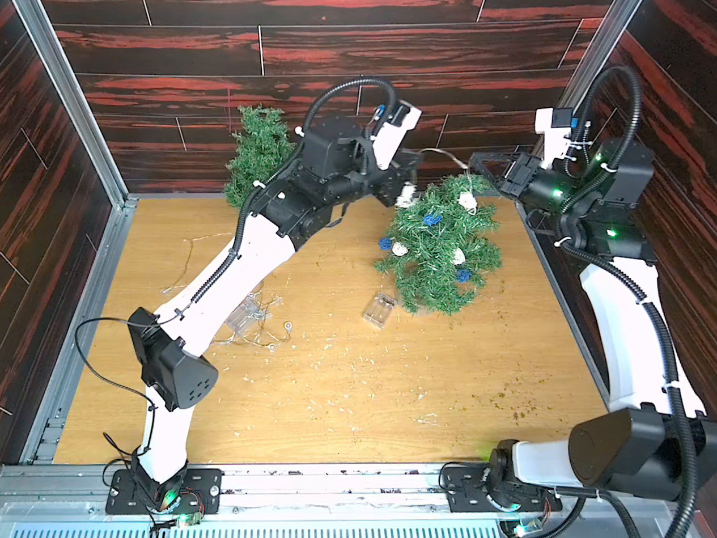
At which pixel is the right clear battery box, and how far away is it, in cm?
(380, 306), 98.4 cm
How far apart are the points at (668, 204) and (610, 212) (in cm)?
33.1
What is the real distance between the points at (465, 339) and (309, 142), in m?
0.66
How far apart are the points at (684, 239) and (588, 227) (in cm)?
35.6
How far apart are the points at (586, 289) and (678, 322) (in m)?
0.38
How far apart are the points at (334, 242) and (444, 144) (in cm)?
39.3
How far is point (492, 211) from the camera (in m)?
0.77
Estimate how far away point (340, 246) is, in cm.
110.8
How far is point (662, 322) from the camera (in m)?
0.45
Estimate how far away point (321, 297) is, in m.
1.01
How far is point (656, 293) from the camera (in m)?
0.47
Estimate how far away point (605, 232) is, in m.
0.52
